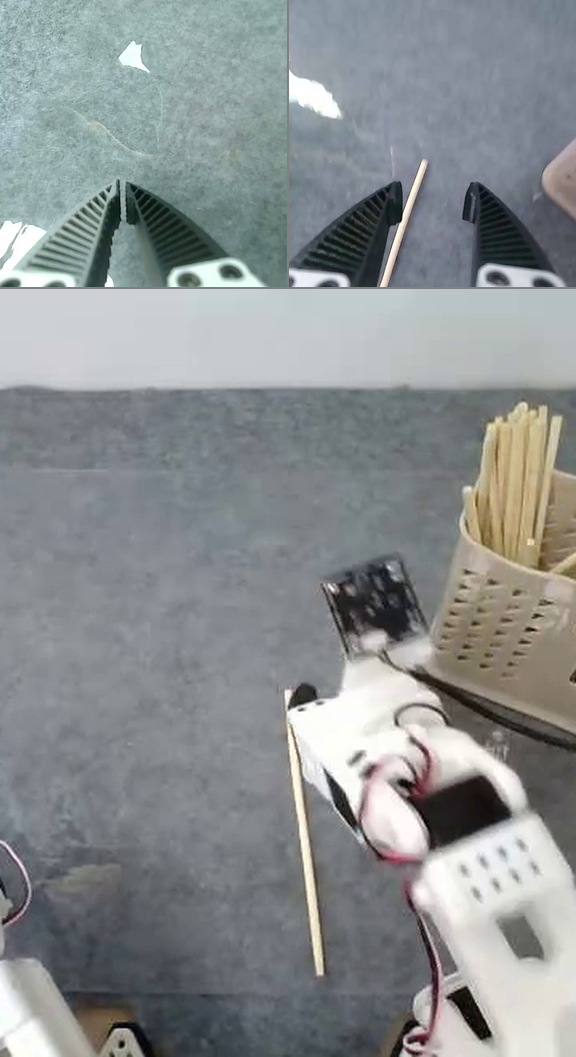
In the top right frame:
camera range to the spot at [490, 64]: 26.9 cm
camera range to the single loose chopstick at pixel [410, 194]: 21.6 cm
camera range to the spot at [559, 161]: 21.8 cm
